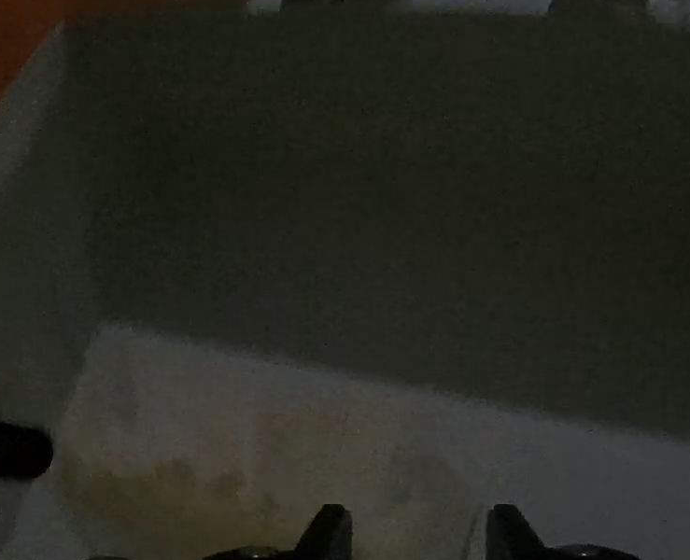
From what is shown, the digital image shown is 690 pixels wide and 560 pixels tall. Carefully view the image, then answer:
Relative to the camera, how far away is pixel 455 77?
0.874 feet

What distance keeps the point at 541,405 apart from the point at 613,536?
0.071 m

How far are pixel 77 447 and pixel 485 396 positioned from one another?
0.716ft

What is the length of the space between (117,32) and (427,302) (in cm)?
20.0

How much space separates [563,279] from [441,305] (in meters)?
0.061

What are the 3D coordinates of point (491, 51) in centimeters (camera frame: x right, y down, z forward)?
(5.3, -8.7, 25.0)

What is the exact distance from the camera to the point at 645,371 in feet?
0.970

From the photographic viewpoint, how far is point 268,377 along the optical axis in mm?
349

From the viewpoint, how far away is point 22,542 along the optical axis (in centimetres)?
32.6

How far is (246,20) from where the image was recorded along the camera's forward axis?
276mm

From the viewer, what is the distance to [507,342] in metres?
0.325

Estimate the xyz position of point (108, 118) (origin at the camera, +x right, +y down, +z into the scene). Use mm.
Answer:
(-124, -86, 344)

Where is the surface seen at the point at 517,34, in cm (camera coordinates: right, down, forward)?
(6.0, -9.1, 23.8)

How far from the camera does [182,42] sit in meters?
0.295

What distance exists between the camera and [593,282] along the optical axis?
0.314 meters

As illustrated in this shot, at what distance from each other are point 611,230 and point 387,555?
0.177 metres

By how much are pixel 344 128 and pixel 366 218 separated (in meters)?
0.054

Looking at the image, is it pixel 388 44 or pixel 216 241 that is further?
pixel 216 241

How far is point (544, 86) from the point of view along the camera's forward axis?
25.3 cm
